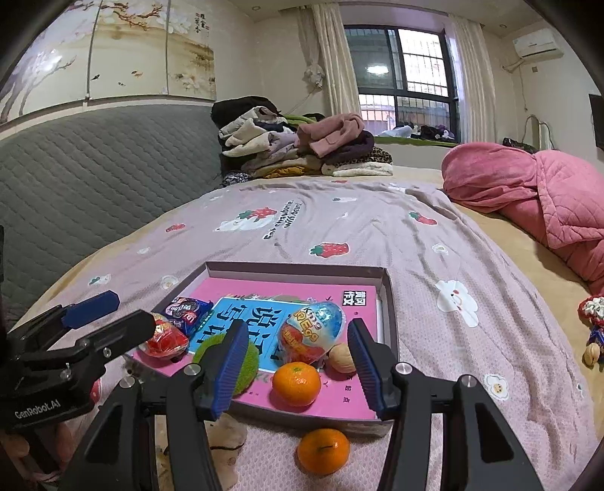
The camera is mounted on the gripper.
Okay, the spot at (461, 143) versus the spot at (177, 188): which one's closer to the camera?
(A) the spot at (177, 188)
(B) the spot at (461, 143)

A

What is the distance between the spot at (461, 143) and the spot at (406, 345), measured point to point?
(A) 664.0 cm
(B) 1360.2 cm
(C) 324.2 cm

C

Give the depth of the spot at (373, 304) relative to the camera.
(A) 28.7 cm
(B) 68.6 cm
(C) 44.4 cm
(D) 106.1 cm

A

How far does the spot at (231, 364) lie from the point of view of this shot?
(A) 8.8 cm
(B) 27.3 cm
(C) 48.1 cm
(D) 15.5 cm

A

